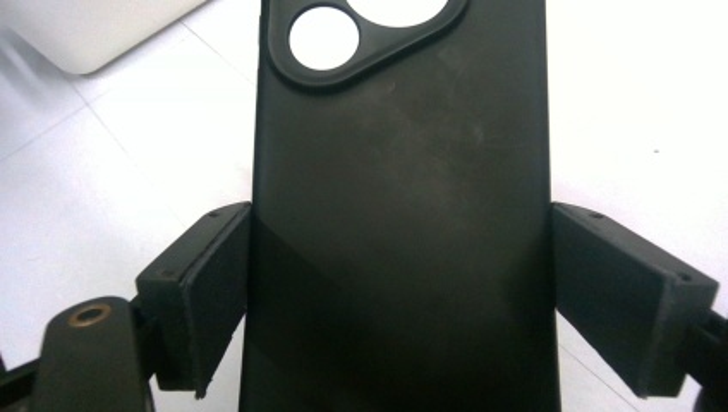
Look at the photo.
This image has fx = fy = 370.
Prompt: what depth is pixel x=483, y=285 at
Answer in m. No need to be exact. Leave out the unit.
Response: 0.08

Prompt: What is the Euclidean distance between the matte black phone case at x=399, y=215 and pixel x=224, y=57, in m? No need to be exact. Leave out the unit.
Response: 0.25

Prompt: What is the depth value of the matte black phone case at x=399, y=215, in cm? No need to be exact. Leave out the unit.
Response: 8

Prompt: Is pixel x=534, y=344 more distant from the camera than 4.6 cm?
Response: Yes.

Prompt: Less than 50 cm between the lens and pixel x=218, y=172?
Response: Yes.

